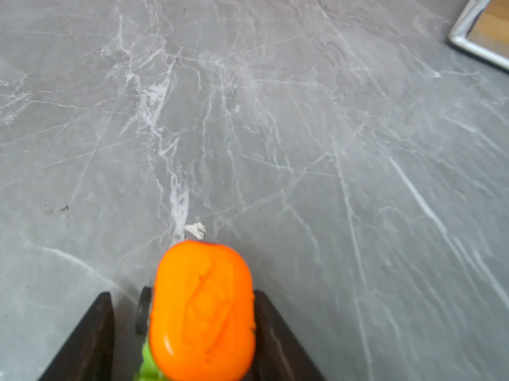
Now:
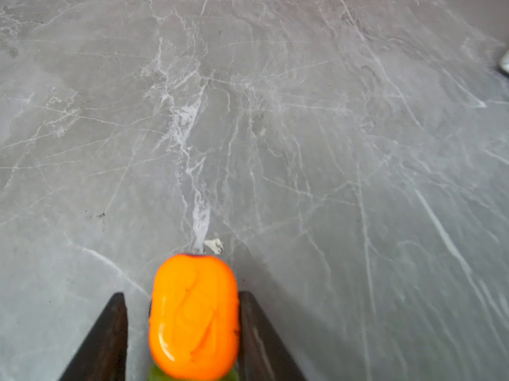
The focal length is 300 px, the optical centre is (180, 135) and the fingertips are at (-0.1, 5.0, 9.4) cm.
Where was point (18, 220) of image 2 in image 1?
out of view
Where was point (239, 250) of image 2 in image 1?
[223, 232]
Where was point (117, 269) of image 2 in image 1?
[87, 267]
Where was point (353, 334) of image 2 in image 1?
[346, 306]
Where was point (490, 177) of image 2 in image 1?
[452, 141]
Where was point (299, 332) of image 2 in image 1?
[293, 310]
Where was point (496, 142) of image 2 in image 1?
[453, 108]
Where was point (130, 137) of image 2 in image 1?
[94, 120]
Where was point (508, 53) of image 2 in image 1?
[455, 27]
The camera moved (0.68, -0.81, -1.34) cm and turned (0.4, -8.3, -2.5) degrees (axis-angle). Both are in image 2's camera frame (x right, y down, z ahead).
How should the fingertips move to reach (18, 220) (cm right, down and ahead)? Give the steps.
Same point in image 1: out of view, so can't triangulate
Estimated depth ≈ 14.3 cm
Right of the camera ≈ -7.7 cm
Down from the camera ≈ 3.8 cm
Offset = (right, down, depth) − fingertips = (-7.7, 3.8, 14.3) − (-0.1, 5.0, 9.4) = (-7.6, -1.2, 4.9) cm
Would closing now pinch that exact spot? no
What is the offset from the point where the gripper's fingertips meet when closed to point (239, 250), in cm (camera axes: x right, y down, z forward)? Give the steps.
Same point in image 1: (223, 232)
Lens distortion: small
With the camera's turn undone = (223, 232) rotated by (-0.4, 8.3, 2.5) degrees = (264, 240)
Shift in x = 264 − 239 = 25 px
Pixels from centre = 264 − 180 = 84 px
Depth = (focal length × move right − pixels from centre × move ahead) / shift = (300 × 0.68 − 84 × (-1.34)) / 25 = (204 − (-112.56)) / 25 = 316.56 / 25 = 12.7 cm
Right of the camera ≈ 2.5 cm
Down from the camera ≈ 4.6 cm
Offset = (right, down, depth) − fingertips = (2.5, 4.6, 12.7) − (-0.1, 5.0, 9.4) = (2.6, -0.4, 3.3) cm
Would closing now pinch that exact spot? no
